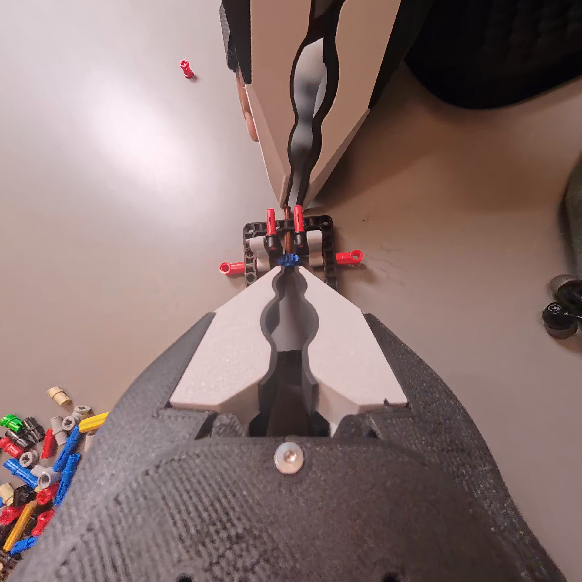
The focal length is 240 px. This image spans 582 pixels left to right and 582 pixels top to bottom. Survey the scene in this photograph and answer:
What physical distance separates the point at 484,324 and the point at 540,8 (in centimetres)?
21.6

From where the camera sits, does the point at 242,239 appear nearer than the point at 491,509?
No

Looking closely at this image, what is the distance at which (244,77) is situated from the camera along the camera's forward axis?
110 mm

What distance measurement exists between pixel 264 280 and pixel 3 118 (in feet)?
0.876

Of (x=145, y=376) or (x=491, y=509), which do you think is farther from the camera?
(x=145, y=376)

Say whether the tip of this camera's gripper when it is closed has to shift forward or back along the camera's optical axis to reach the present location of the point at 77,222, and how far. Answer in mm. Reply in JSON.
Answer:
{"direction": "forward", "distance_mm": 20}

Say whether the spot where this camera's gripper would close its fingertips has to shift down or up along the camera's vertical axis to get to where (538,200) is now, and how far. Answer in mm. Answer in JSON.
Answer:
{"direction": "up", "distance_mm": 44}

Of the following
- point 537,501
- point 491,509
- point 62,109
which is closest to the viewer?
point 491,509

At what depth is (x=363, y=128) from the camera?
0.176m

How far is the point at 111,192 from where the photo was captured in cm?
17.7

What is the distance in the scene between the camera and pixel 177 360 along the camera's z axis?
0.076 meters

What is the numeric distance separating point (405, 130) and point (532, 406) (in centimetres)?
18.9

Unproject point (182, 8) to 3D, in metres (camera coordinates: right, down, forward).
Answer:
(-0.093, -0.243, 0.210)

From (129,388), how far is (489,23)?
0.950 ft

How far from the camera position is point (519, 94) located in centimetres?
16.7

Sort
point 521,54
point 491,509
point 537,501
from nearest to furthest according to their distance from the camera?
point 491,509 < point 537,501 < point 521,54

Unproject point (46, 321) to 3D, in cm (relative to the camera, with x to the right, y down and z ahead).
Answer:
(-15.9, 2.0, 15.9)

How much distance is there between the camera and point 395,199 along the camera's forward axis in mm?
164

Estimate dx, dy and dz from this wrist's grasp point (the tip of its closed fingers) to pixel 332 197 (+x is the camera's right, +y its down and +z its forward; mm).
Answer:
(28, -49, 14)

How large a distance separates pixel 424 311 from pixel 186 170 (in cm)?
18.8

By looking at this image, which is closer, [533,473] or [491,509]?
[491,509]

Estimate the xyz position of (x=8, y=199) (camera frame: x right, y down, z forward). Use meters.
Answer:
(-0.208, -0.068, 0.180)

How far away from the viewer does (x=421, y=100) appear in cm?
17.8

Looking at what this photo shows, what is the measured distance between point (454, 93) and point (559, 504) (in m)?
0.251

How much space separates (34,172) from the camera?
0.183 meters

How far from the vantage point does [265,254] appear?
14.2 cm

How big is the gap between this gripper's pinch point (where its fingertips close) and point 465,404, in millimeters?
125
